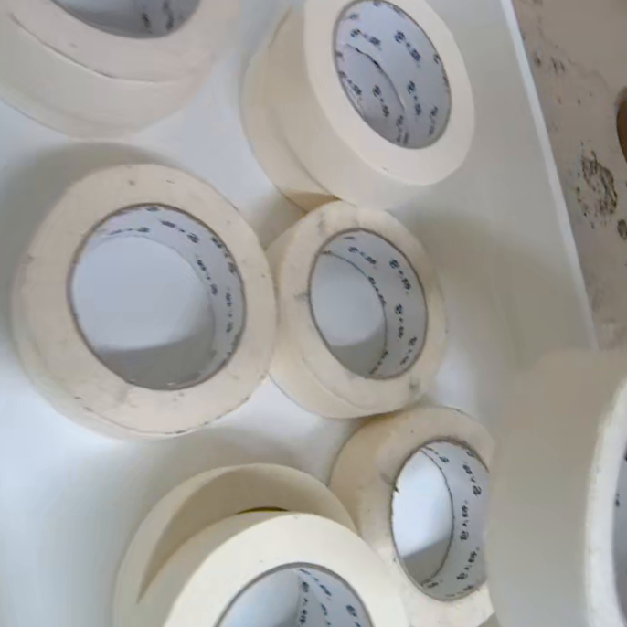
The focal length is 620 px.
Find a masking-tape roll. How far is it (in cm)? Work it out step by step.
Position in the image: (356, 235)
Edge pixels: (355, 206), (361, 416)
Apparent size = √((361 - 355)² + (416 - 206)²) = 210 px
True size ≈ 10.9 cm
Depth = focal length × true size / apparent size = 620 × 10.9 / 210 = 32.2 cm
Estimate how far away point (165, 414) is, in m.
0.264
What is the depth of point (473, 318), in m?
0.404
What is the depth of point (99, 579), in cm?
27.1
